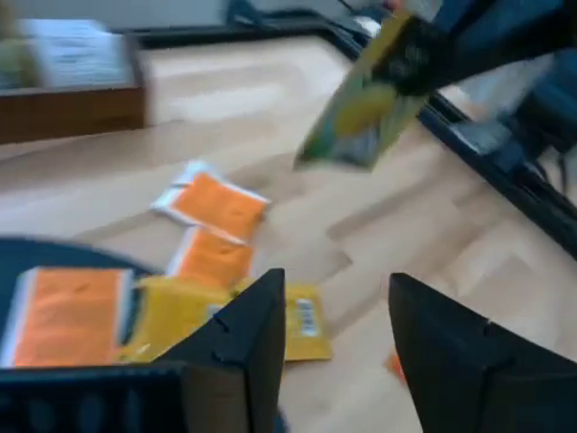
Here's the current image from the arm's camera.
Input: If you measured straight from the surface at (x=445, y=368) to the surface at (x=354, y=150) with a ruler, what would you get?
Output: 12.8 cm
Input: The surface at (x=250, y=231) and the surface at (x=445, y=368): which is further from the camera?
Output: the surface at (x=250, y=231)
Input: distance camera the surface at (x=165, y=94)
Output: 44.3 cm
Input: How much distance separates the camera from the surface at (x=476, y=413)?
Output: 6.2 cm
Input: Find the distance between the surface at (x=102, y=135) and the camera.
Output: 37.8 cm
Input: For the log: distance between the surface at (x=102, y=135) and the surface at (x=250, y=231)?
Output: 17.0 cm
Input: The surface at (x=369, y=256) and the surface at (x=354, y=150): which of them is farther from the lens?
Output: the surface at (x=369, y=256)
